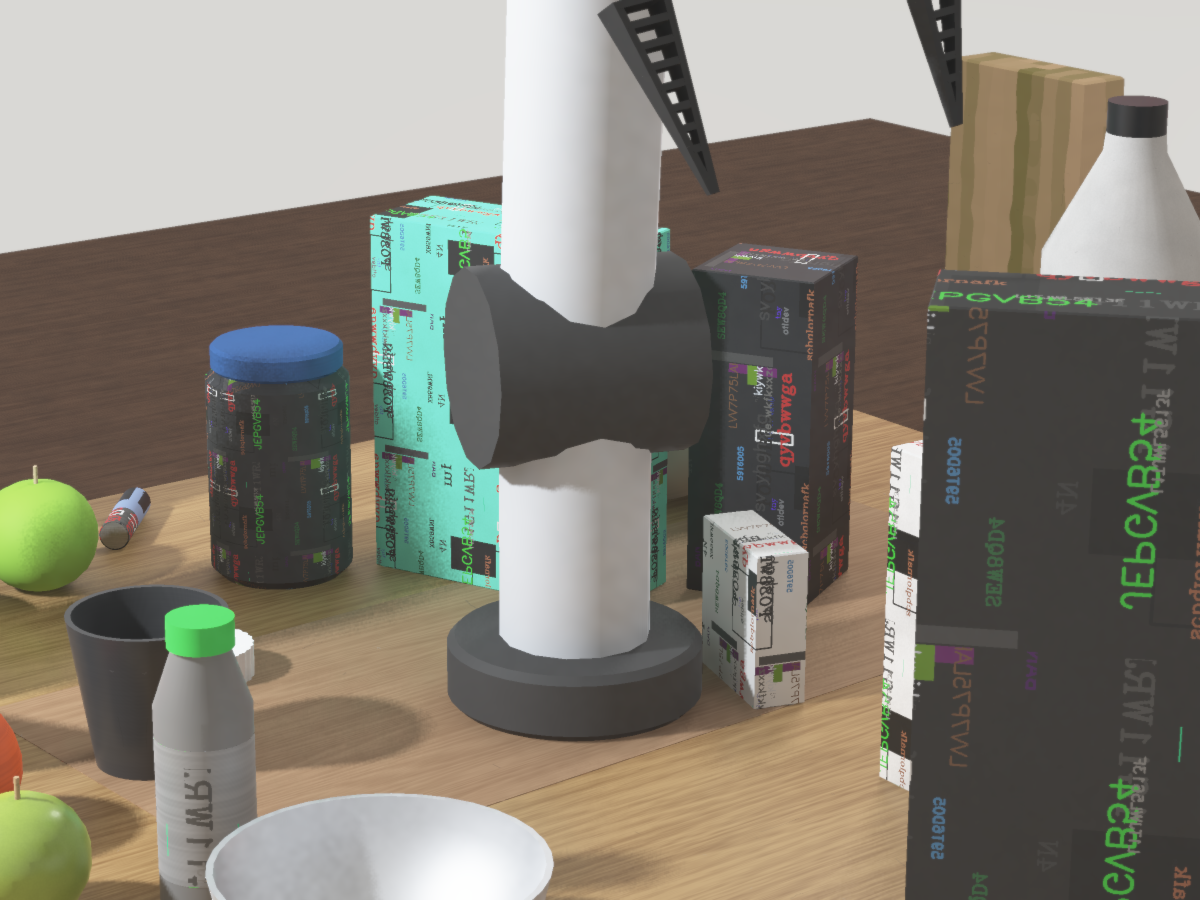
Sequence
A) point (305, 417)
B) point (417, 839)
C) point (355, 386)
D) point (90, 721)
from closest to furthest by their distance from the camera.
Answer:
point (417, 839)
point (90, 721)
point (305, 417)
point (355, 386)

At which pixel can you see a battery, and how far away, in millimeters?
[124,518], 1785 millimeters

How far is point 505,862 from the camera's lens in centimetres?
128.6

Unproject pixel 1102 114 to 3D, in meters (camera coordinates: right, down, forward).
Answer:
(0.810, -0.541, 4.832)

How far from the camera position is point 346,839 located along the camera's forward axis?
51.46 inches

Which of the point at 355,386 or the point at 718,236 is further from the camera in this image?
the point at 718,236

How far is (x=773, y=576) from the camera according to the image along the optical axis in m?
1.53

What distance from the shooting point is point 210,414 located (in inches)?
67.06

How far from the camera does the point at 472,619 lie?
1.57 metres

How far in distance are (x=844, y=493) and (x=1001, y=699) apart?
1.828 feet

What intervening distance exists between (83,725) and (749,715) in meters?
0.34

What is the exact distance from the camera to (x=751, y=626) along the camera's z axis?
1.54 metres

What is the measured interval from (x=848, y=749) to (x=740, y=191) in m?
5.61

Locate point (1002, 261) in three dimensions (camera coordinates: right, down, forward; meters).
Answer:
(0.673, -0.315, 5.008)

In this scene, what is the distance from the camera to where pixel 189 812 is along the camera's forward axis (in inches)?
51.19

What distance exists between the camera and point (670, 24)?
1148 mm

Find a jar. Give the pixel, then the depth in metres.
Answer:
(279, 457), 1.688 metres

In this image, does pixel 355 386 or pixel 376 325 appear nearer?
pixel 376 325

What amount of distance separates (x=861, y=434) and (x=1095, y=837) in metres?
0.84
